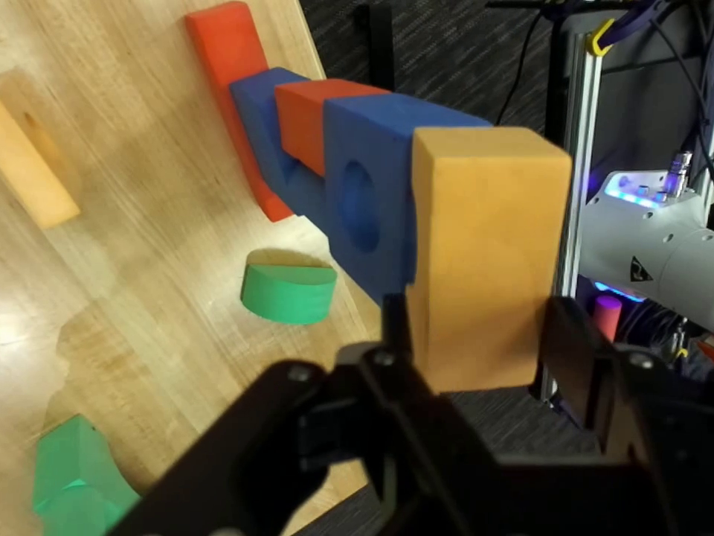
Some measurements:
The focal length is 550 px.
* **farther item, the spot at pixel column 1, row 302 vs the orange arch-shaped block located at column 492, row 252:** the spot at pixel column 1, row 302
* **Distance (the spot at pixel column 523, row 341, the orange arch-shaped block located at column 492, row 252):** 3.4 cm
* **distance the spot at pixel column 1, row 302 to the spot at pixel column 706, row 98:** 85.5 cm
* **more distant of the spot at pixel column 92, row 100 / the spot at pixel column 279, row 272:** the spot at pixel column 279, row 272
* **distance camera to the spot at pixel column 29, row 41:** 35.1 cm
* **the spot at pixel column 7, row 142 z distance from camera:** 30.3 cm
